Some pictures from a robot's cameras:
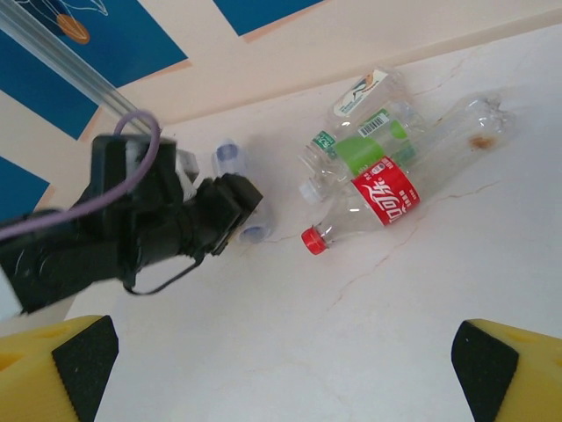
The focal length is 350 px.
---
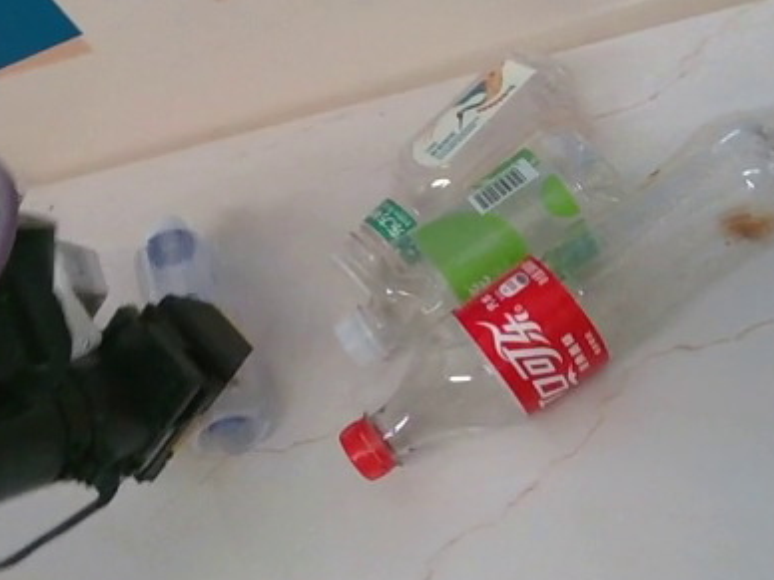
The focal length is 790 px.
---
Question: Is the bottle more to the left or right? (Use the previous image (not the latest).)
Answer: right

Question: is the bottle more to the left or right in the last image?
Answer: right

